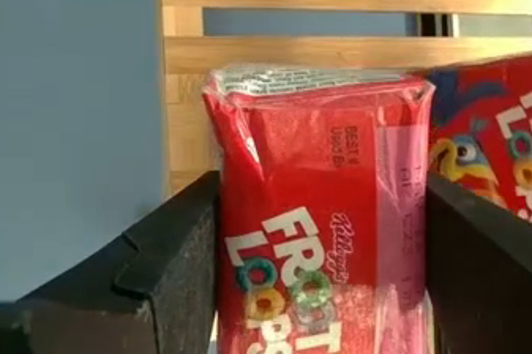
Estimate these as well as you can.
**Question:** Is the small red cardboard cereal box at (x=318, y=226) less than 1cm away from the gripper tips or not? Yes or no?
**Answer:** No

